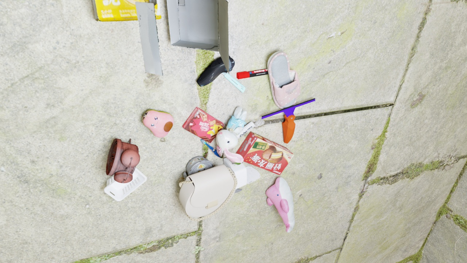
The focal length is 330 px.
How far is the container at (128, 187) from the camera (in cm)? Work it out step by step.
Edges: (108, 195), (139, 170)
Physical size across the line of sight: about 13.6 cm
Size in the image = sqrt((139 - 108)^2 + (195 - 170)^2) = 40 px
Distance = focal length * physical size / size in the image = 330 * 13.6 / 40 = 112.2 cm
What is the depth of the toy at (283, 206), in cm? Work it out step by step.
Edges: (267, 189), (293, 227)
Physical size across the line of sight: about 21.3 cm
Size in the image = sqrt((293 - 267)^2 + (227 - 189)^2) = 46 px
Distance = focal length * physical size / size in the image = 330 * 21.3 / 46 = 152.8 cm
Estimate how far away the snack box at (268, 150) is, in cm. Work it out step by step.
Edges: (241, 143), (287, 164)
Physical size across the line of sight: about 20.8 cm
Size in the image = sqrt((287 - 241)^2 + (164 - 143)^2) = 51 px
Distance = focal length * physical size / size in the image = 330 * 20.8 / 51 = 134.6 cm
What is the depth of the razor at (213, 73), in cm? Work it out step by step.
Edges: (196, 81), (223, 63)
Physical size across the line of sight: about 10.8 cm
Size in the image = sqrt((223 - 196)^2 + (81 - 63)^2) = 32 px
Distance = focal length * physical size / size in the image = 330 * 10.8 / 32 = 111.4 cm
